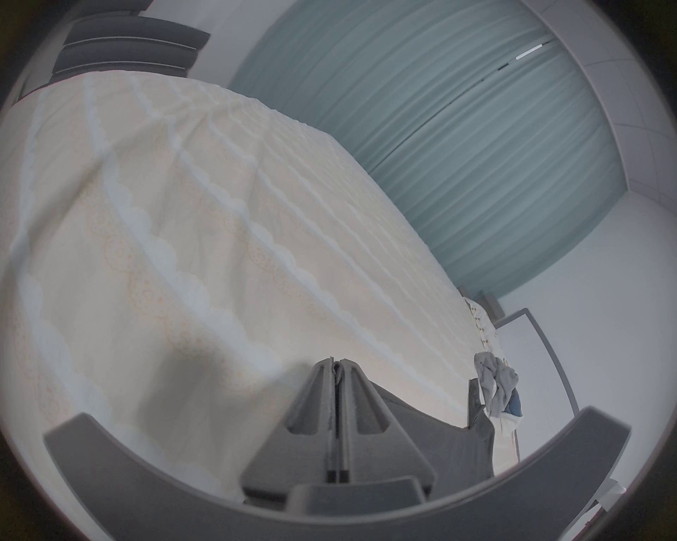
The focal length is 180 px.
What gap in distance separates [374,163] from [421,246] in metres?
0.801

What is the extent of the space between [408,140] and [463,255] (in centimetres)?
103.3

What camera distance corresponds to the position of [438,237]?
1364 mm

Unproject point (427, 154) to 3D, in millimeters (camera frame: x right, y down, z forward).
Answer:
(645, -833, 1085)

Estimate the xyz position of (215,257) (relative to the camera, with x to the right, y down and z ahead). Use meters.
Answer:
(-0.080, -0.008, 0.106)

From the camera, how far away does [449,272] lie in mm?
1486

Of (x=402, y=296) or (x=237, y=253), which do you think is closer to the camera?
(x=237, y=253)

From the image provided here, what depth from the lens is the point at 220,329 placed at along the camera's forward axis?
88 mm

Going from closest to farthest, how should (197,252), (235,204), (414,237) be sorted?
(197,252), (235,204), (414,237)

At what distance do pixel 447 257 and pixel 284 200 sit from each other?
62.42 inches

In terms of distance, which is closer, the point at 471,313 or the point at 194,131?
the point at 194,131

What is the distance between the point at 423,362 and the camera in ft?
0.766

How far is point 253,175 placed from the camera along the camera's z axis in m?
0.182

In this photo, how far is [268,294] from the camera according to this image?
0.123 meters

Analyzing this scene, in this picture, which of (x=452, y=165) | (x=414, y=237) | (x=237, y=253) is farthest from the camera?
(x=452, y=165)

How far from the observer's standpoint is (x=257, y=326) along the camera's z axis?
105mm

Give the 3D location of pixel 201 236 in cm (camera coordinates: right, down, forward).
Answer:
(-9.1, -2.3, 10.5)

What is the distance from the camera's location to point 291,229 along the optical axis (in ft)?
0.590

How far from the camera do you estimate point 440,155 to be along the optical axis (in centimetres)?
106.1

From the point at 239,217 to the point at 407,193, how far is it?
1394 millimetres

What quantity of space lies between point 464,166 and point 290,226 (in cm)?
147.6

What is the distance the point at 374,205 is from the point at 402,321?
1.296ft

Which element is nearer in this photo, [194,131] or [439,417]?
[194,131]
